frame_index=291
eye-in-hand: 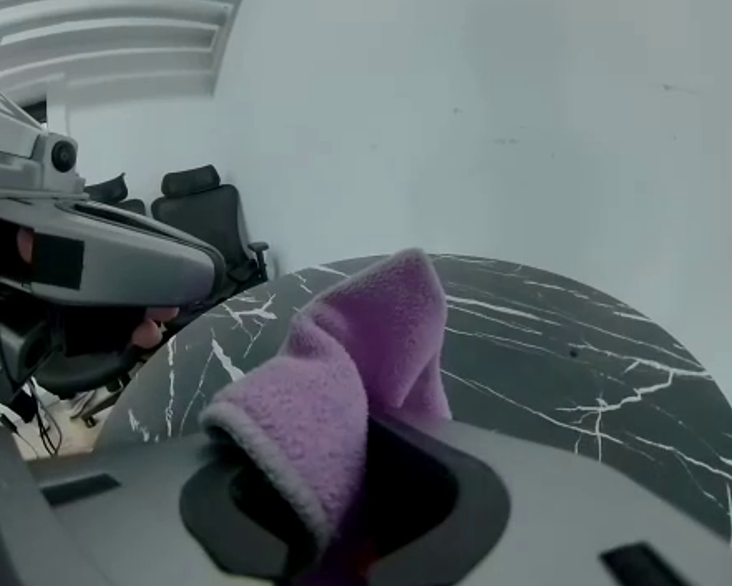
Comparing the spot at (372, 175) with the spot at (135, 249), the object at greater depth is the spot at (372, 175).
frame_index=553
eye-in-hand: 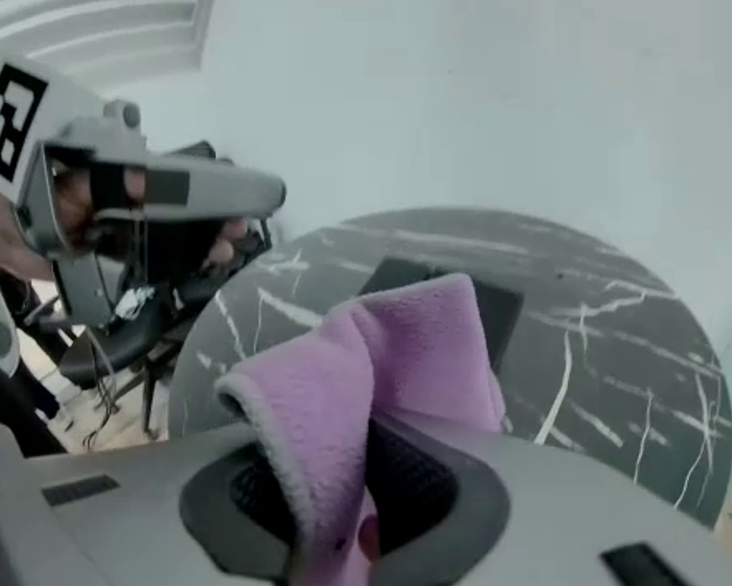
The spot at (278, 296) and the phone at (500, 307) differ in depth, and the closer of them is the phone at (500, 307).
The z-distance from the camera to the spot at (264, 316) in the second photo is 13.6 in.
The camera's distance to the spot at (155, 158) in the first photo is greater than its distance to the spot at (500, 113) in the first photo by 24.2 in.
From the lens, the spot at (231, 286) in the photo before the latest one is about 44.9 in away.
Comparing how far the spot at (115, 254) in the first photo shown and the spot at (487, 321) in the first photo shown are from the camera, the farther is the spot at (487, 321) in the first photo shown.
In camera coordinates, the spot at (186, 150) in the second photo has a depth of 45.1 in.
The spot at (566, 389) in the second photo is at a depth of 7.9 in.
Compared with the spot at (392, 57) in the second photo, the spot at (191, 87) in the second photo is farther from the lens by 19.4 in.
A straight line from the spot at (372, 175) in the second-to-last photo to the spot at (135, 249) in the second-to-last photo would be 30.7 in long.
